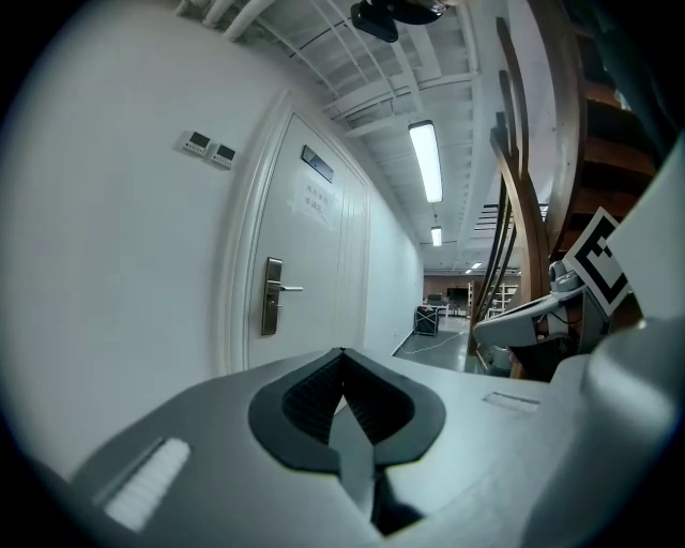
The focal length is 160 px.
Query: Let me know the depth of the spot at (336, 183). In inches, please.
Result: Somewhere near 40.7in.
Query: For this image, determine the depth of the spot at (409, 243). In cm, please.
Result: 309.0cm or so.
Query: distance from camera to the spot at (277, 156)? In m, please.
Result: Approximately 0.641m.
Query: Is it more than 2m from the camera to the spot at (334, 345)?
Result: No.
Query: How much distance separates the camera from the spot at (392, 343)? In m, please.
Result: The spot at (392, 343) sits about 2.125m away.
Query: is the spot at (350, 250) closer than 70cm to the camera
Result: No.
